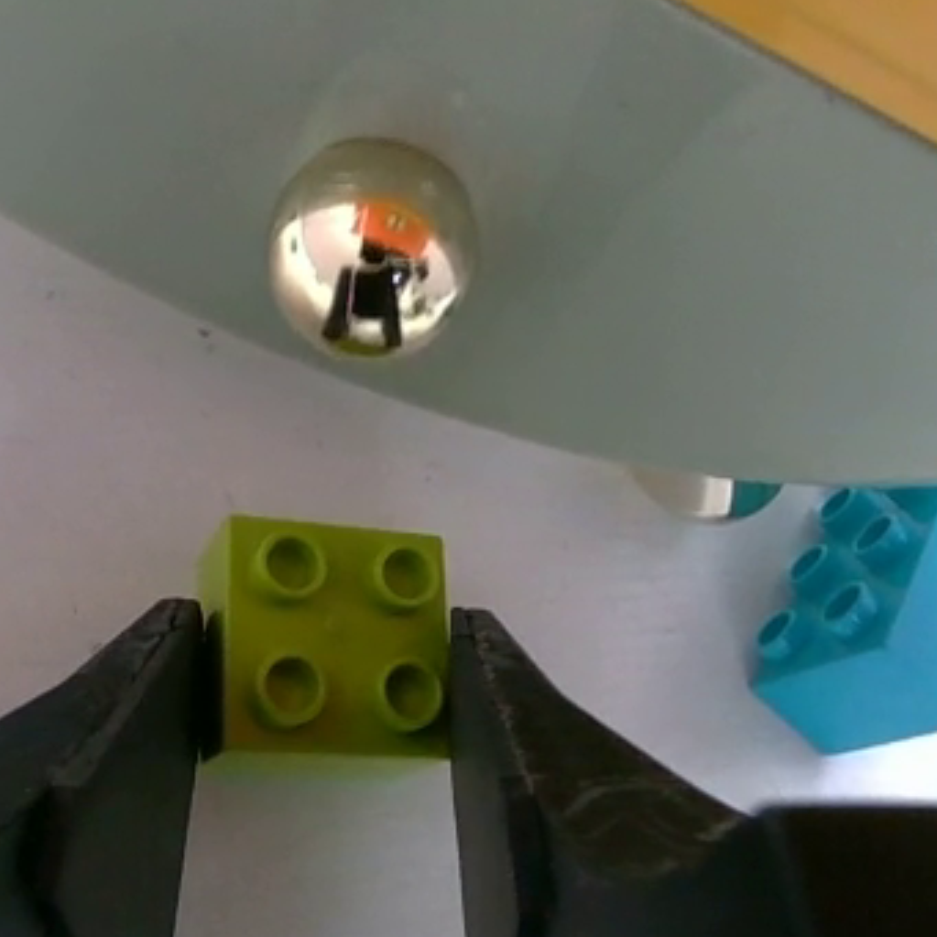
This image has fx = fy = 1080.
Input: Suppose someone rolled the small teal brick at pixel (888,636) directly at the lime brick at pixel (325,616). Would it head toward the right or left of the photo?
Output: left
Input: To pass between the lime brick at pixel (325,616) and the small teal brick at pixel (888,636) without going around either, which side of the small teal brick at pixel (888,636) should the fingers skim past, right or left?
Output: left
